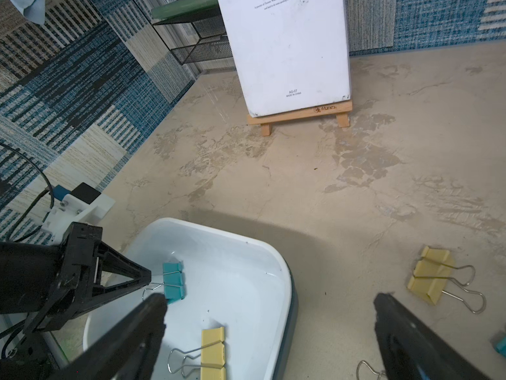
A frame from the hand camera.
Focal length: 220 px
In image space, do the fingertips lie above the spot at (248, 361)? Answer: Yes.
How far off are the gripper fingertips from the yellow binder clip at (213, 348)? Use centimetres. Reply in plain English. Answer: From the end effector fingertips to the yellow binder clip at (213, 348) it is 20.6 centimetres.
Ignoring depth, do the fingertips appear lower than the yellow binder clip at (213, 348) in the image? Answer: No.
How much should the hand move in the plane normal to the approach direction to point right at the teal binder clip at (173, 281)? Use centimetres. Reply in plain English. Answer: The in-plane displacement from the gripper axis to the teal binder clip at (173, 281) amounts to 14.2 centimetres left and 17.2 centimetres down.
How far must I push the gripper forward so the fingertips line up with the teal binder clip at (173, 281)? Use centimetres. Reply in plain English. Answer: The gripper's remaining advance to be level with the teal binder clip at (173, 281) is 16.1 centimetres.
